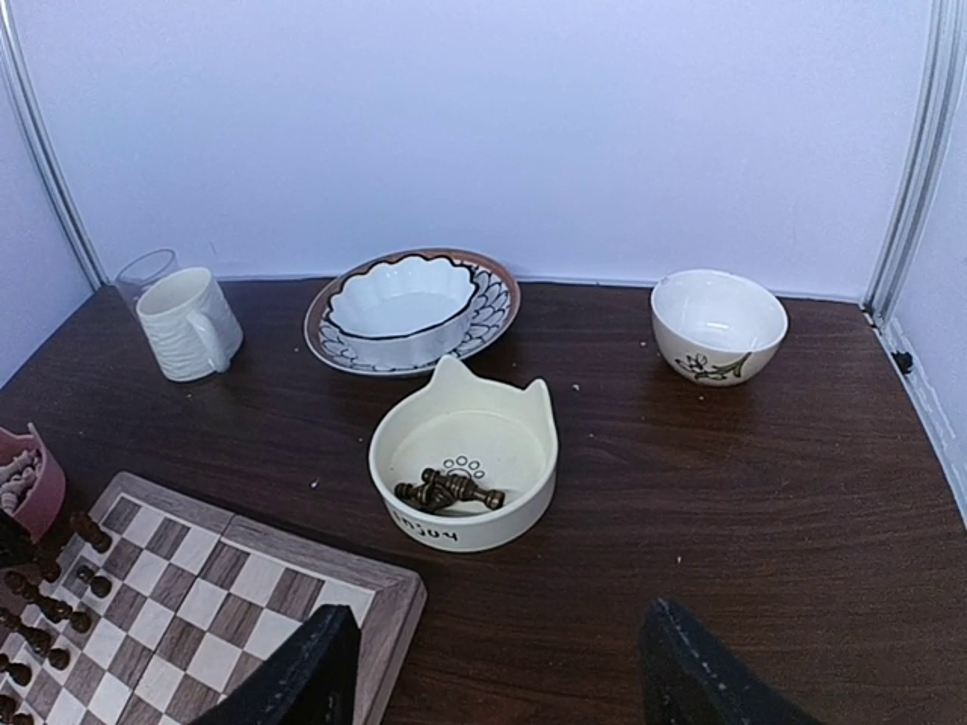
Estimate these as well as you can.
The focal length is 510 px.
The along-axis distance from the fingertips to the small bowl at pixel (719, 325) works out to 0.35 metres.
To center on the small bowl at pixel (719, 325), the arm must translate right.
Relative to the jaws, the side-to-side position of the board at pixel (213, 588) is 0.18 metres to the left.
For the fingertips to be even with the white bowl at pixel (488, 431), the arm must advance 0.27 metres.
